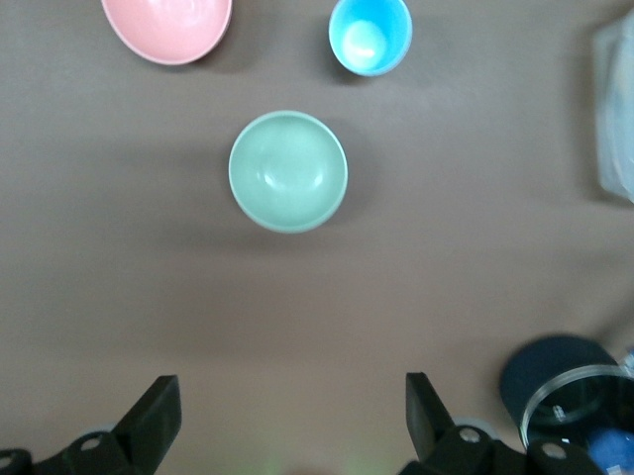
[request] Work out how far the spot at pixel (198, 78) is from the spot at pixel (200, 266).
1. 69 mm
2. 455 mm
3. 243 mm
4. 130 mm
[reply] 3.
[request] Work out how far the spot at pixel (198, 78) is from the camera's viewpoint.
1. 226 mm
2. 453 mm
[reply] 2.
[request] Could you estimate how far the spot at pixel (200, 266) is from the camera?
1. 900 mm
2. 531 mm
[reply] 2.
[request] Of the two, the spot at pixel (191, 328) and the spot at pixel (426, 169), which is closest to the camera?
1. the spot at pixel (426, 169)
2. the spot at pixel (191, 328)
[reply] 1.
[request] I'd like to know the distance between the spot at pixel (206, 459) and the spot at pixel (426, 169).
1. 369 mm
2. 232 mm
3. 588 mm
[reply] 3.
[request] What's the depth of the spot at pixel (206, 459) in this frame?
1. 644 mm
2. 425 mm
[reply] 1.
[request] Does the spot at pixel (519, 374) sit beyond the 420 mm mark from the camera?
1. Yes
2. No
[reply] 1.
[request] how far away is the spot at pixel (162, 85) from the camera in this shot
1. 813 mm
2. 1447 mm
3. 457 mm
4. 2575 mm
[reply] 3.
